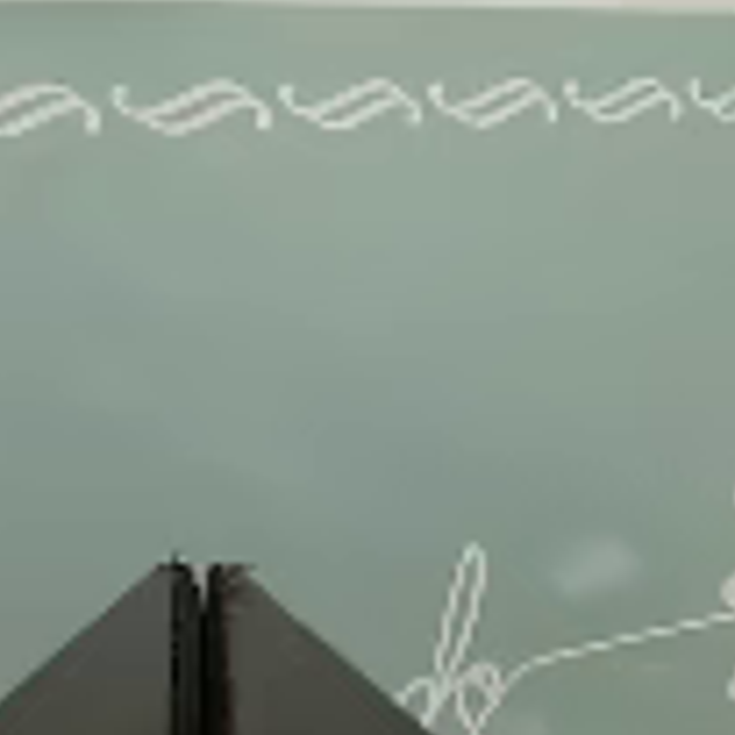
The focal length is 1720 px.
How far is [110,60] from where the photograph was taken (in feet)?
0.967

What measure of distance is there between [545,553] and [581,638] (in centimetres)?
2.1

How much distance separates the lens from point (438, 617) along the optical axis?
1.120ft

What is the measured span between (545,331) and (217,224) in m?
0.080

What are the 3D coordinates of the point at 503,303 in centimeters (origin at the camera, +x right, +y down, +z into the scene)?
(2.7, -1.3, 34.8)

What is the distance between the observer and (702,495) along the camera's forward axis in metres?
0.383

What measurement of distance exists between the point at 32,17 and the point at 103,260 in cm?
4.3

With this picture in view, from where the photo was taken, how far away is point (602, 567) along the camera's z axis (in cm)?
36.6

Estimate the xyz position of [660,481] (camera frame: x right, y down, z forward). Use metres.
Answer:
(0.063, 0.025, 0.375)

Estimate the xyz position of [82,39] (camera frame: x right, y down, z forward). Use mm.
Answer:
(-49, -56, 292)

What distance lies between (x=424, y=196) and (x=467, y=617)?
84 mm

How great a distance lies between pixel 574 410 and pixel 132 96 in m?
0.119

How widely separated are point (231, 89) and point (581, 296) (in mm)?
92

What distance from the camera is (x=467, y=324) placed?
34.3 centimetres

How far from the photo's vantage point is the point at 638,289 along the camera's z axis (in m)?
0.369

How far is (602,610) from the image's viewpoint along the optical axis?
1.204ft

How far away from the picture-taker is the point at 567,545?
361 millimetres

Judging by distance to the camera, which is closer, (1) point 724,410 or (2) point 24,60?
(2) point 24,60

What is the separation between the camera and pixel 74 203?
29.2 cm
